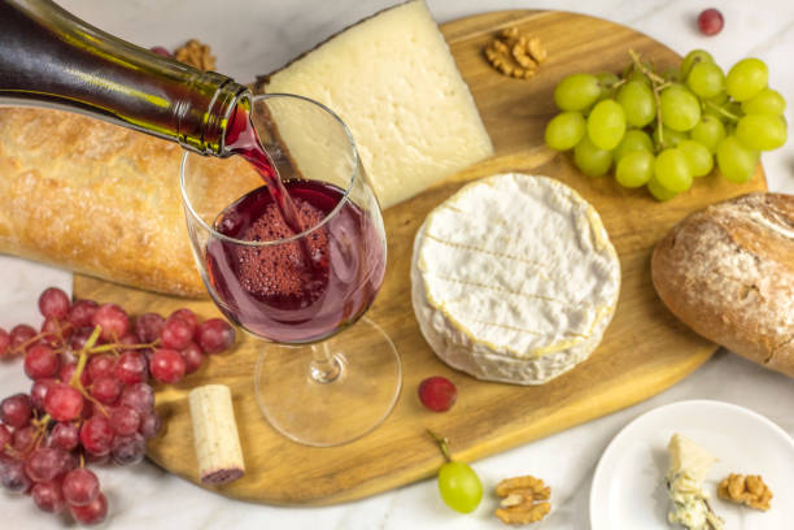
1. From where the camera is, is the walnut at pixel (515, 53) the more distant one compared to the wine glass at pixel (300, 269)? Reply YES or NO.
YES
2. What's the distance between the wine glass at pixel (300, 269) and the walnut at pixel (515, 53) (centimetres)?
24.4 centimetres
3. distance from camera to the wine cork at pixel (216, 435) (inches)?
22.6 inches
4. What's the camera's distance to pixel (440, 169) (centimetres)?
65.6 centimetres
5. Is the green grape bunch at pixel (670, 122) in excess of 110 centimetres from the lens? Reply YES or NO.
NO
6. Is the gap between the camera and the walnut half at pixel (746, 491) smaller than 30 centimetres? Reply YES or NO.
NO
